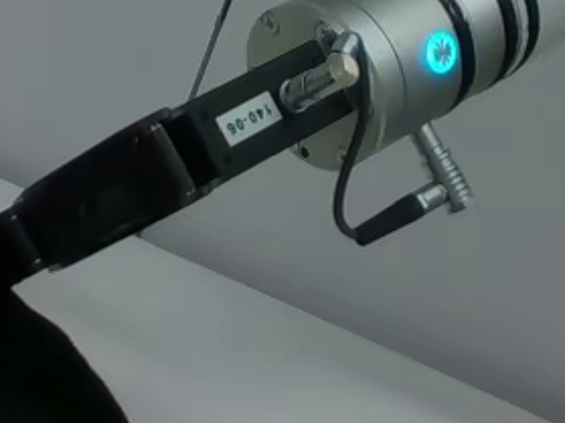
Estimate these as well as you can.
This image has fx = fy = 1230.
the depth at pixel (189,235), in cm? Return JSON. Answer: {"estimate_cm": 85.1}
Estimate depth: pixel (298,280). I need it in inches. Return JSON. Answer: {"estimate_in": 33.1}
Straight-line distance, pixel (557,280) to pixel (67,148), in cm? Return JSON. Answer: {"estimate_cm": 34.0}
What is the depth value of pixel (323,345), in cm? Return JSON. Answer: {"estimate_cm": 78.1}
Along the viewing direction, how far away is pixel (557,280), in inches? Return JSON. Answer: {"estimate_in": 32.1}
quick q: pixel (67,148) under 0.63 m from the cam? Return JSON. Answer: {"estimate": false}
